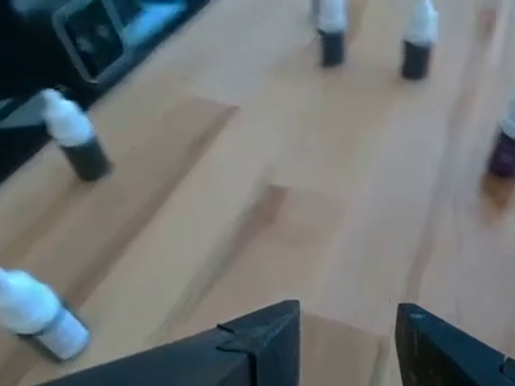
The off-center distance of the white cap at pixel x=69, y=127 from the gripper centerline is 12.9 cm left.
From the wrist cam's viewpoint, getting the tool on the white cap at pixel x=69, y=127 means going up.
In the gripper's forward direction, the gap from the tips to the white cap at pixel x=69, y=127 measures 12.3 cm.
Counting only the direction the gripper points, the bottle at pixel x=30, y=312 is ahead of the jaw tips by 3.3 cm.
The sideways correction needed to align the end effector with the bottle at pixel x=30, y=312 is 10.5 cm left.
